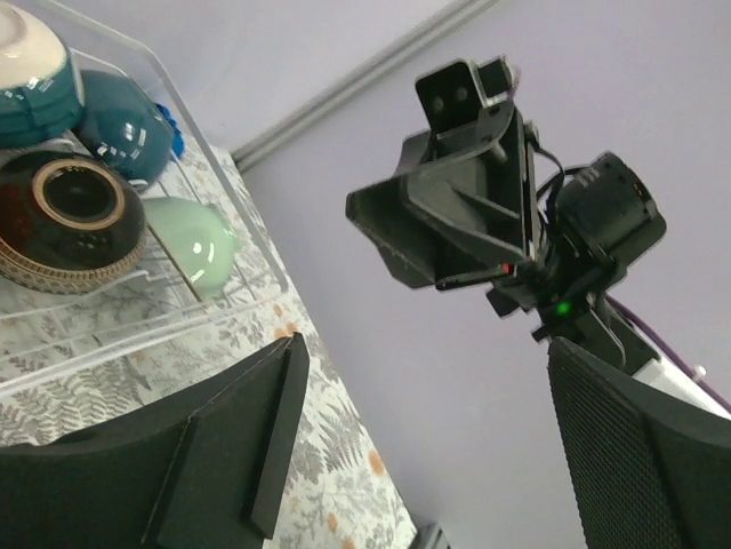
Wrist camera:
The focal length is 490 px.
distance from fingertips to the rack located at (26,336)?
[1] 0.377m [2] 0.729m [3] 2.722m [4] 1.409m
1

